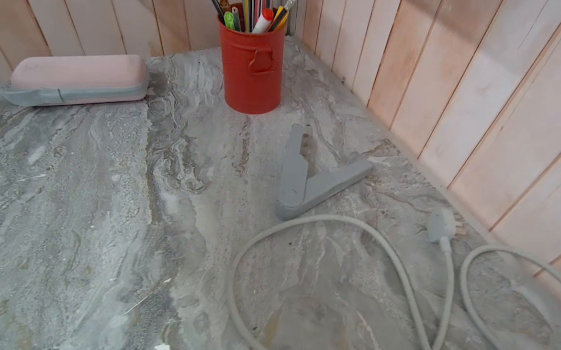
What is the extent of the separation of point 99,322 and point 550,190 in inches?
18.80

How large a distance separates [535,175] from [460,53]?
0.165 meters

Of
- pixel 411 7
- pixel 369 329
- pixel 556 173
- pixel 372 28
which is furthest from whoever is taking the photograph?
pixel 372 28

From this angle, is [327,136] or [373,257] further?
[327,136]

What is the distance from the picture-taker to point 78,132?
1.530 feet

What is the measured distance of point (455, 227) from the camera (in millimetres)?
359

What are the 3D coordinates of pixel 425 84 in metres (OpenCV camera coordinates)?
(0.207, -0.117, 0.458)

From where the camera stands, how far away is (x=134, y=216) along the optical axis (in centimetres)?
37.4

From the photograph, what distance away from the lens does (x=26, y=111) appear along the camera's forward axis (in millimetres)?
493

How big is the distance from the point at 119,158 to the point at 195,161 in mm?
96

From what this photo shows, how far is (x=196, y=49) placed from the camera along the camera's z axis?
69.9 centimetres

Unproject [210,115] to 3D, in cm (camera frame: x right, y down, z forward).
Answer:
(-10.5, -8.1, 50.7)

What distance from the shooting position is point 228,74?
0.491 meters

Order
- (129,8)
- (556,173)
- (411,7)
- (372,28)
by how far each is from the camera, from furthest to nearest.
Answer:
(129,8) → (372,28) → (411,7) → (556,173)

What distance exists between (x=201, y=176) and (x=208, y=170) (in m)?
0.013

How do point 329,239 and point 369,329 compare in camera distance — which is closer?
point 369,329

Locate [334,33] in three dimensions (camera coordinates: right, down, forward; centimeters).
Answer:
(10.2, -24.0, 61.7)

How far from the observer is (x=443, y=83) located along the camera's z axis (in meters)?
0.434

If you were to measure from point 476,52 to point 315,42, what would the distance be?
0.356m

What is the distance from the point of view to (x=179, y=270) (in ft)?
1.082

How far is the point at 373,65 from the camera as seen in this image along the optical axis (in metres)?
0.544

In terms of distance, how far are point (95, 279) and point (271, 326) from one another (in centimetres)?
18.0

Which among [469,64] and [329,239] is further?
[469,64]
